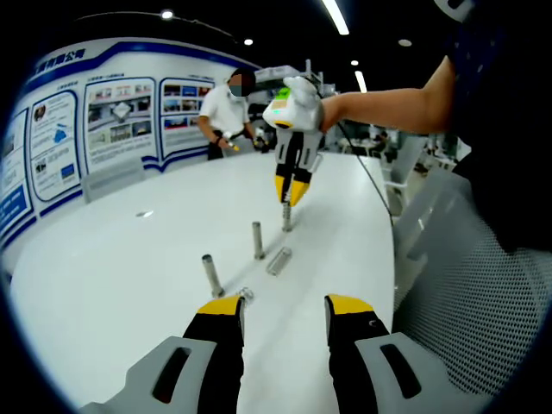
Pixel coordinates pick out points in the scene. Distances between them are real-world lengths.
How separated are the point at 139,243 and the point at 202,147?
2.515 meters

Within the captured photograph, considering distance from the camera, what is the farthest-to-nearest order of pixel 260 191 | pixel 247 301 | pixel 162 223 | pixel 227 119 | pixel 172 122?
pixel 172 122 > pixel 227 119 > pixel 260 191 > pixel 162 223 > pixel 247 301

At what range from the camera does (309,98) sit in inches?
7.95

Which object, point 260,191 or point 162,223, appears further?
point 260,191

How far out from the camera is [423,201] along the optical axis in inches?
10.45

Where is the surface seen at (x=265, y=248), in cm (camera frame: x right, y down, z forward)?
(-2.5, 6.1, 29.4)

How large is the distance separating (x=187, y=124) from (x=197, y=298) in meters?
2.592

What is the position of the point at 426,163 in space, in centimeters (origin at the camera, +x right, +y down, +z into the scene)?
(407.6, -135.3, 378.7)

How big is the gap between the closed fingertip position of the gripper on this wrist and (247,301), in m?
0.103

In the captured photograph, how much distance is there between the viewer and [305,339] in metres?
0.150

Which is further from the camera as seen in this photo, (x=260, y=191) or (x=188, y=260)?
(x=260, y=191)

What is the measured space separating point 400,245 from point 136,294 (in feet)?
1.485

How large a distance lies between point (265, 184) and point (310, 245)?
0.385m

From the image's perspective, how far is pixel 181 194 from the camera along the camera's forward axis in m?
0.561

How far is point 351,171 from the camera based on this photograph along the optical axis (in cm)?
86.2

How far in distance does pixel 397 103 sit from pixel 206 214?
46.8cm

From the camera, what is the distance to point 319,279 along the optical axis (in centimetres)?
22.8

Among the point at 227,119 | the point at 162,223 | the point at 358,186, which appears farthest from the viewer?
the point at 227,119

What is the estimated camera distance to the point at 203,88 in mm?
2073

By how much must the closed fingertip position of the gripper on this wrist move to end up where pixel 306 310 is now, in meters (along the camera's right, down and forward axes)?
(0.026, 0.053, 0.069)

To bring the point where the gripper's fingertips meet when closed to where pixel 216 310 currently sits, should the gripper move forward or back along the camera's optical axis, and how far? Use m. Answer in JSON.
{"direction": "back", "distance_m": 0.033}

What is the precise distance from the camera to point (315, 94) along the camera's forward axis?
0.682 ft

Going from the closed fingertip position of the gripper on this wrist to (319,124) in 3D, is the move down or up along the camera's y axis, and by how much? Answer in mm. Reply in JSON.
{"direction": "up", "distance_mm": 190}

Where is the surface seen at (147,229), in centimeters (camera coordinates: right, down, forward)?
(-31.1, 4.2, 34.1)

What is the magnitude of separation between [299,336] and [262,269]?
0.115 metres

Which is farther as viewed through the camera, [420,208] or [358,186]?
[358,186]

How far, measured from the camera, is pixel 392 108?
239 mm
